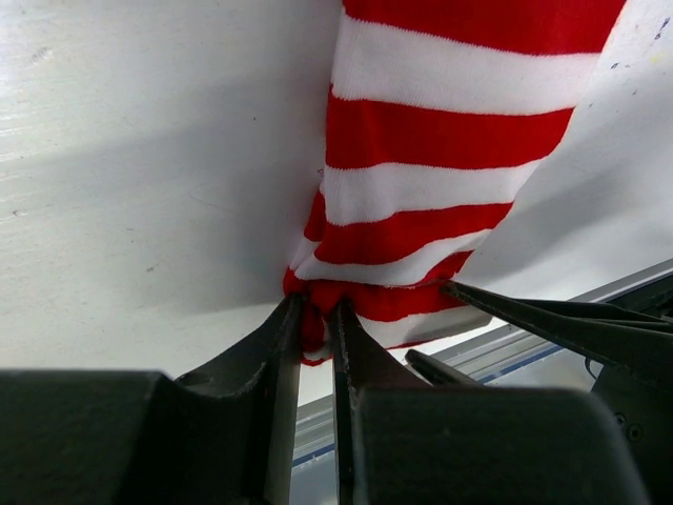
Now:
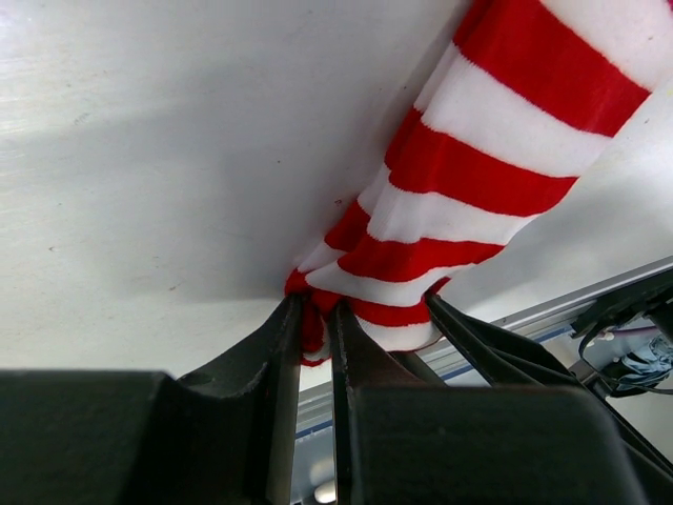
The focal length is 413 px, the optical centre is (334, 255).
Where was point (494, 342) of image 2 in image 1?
moved
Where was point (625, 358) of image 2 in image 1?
hidden
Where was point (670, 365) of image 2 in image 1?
out of view
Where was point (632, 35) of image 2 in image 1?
out of view
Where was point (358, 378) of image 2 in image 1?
on the gripper
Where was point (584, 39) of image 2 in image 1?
out of view
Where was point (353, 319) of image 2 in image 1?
on the gripper
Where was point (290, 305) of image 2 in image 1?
on the gripper
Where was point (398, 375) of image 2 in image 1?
on the gripper
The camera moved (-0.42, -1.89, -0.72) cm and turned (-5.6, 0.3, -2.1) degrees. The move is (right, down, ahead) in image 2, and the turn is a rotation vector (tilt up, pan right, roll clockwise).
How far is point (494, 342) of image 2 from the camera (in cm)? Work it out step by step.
Match in image 1: it moved, so can't triangulate
Estimated depth ≈ 17.7 cm
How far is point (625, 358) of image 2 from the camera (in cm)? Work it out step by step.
Match in image 1: hidden, so can't triangulate
Estimated depth ≈ 76.2 cm
